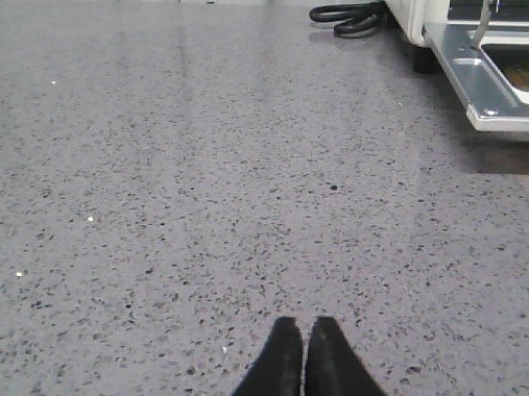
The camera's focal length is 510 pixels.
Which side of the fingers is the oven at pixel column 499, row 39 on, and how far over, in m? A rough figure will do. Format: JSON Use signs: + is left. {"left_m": -0.14}
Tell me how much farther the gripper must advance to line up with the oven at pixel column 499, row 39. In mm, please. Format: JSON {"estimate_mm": 282}
